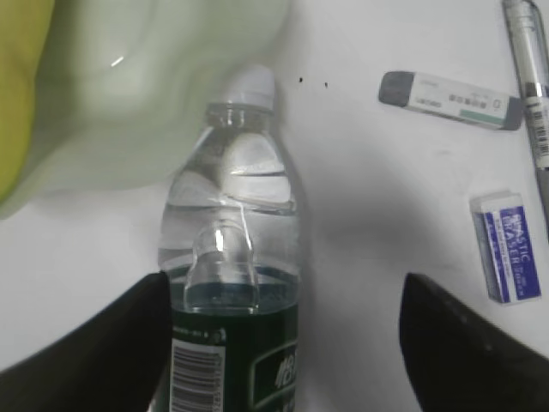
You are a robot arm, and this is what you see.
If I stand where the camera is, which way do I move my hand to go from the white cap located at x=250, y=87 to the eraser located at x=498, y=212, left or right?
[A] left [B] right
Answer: [B]
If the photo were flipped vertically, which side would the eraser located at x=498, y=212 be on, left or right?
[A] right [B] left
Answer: [A]
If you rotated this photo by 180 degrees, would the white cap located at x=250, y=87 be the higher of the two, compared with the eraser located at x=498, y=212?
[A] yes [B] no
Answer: [B]
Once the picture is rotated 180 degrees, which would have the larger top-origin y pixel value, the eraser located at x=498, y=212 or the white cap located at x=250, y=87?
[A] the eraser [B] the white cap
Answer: [B]
